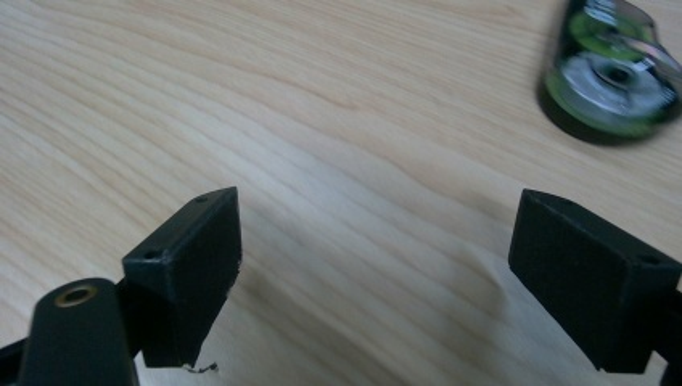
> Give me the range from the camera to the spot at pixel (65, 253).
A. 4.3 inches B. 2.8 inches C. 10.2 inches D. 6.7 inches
A
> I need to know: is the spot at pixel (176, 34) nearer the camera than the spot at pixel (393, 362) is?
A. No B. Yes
A
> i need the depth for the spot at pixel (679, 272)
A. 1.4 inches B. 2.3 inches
B
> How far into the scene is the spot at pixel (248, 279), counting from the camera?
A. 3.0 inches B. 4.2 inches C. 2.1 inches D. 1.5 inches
B
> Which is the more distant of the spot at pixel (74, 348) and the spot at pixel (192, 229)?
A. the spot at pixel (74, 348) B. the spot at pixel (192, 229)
B
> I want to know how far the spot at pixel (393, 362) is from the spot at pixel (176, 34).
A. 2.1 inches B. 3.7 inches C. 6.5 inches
C
